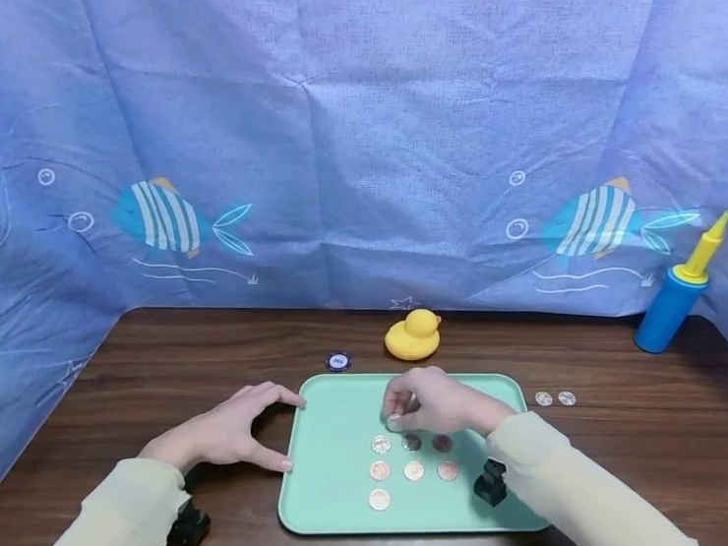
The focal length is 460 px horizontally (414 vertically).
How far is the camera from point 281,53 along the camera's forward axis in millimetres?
486

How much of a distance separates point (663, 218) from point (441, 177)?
33.3cm

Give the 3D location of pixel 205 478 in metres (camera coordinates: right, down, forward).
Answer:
(-0.182, 0.264, 0.551)

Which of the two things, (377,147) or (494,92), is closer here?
(494,92)

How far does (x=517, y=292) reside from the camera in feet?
2.30

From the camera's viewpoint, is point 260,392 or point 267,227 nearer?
point 260,392

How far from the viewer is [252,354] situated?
2.344ft

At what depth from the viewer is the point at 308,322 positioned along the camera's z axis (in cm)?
78.2

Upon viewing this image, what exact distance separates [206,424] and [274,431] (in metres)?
0.11

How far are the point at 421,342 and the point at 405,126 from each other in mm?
344

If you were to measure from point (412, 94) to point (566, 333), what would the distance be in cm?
49.8

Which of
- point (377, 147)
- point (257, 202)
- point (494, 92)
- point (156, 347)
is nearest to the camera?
point (494, 92)

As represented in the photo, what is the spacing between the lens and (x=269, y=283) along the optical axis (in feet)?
2.40

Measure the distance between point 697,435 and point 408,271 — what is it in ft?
1.49

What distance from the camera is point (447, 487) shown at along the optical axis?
537 mm

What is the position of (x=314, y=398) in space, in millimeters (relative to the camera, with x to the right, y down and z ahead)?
(-66, 187, 626)

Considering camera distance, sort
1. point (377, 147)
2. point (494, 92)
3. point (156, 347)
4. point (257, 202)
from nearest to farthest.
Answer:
point (494, 92) → point (377, 147) → point (257, 202) → point (156, 347)

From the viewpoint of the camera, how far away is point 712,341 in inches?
28.16

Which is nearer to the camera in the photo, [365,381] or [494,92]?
[494,92]

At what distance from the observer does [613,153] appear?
1.903 ft

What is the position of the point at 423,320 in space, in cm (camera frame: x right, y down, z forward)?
(8.9, 7.8, 68.1)

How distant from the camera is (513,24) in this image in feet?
1.51

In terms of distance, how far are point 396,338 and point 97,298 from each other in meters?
0.45
